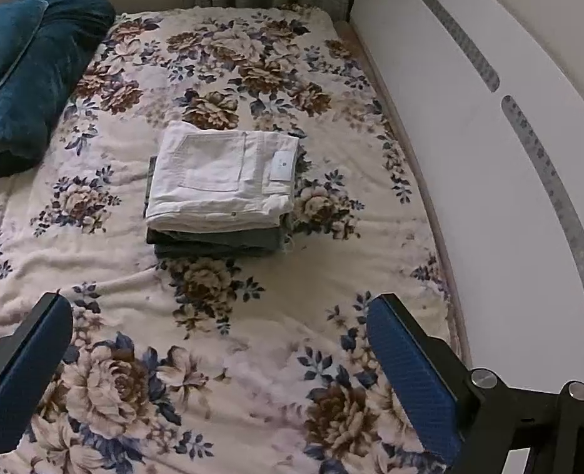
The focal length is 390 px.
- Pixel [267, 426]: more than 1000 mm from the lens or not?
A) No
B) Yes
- A
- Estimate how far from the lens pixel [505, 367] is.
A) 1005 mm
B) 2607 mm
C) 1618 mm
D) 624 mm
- D
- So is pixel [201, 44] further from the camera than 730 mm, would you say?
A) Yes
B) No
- A
